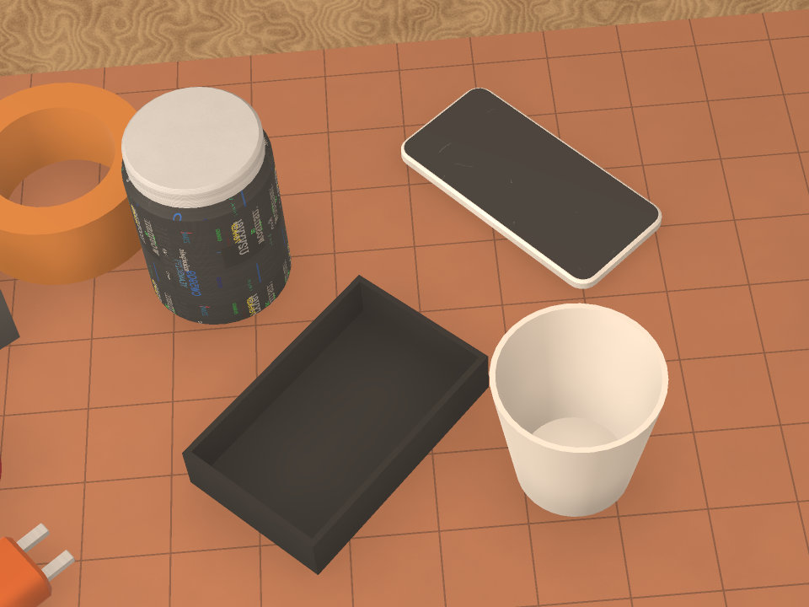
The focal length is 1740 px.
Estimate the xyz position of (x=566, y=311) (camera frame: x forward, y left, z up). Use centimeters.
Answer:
(88.4, -8.2, -0.4)

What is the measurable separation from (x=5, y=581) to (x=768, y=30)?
582mm

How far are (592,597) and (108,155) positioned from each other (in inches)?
15.88

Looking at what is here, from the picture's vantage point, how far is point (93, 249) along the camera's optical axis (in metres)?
1.00

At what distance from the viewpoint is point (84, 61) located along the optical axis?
5.274 ft

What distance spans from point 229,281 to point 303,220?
0.311ft

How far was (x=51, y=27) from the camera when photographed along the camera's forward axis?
1.57 m

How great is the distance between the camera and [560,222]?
1016 millimetres

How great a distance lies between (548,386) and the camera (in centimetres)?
92.1

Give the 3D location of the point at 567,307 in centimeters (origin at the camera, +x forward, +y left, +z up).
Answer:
(88.3, -8.3, -0.2)

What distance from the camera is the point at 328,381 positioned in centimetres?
96.5

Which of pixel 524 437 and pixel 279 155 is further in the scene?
pixel 279 155

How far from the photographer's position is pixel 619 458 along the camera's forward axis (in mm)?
851

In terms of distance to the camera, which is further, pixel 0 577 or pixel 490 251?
pixel 490 251

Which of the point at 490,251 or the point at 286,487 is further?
the point at 490,251

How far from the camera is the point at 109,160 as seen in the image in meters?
1.06

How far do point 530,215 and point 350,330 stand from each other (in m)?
0.13
